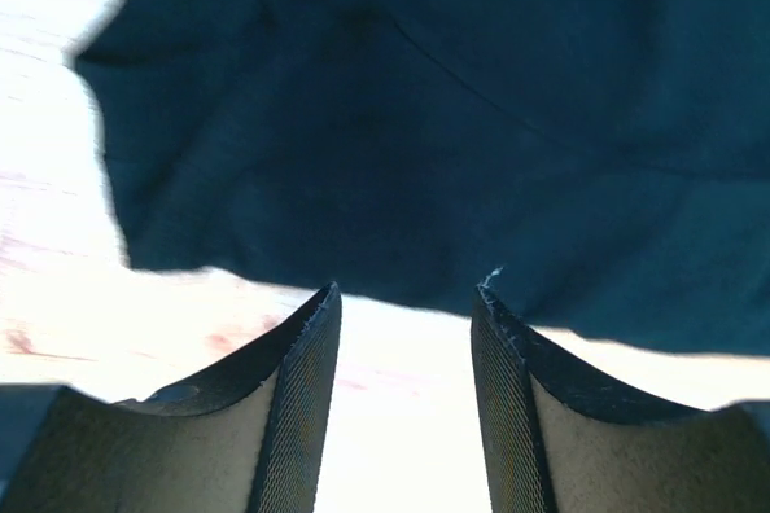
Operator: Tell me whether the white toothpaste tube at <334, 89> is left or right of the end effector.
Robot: not found
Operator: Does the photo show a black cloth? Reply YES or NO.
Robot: YES
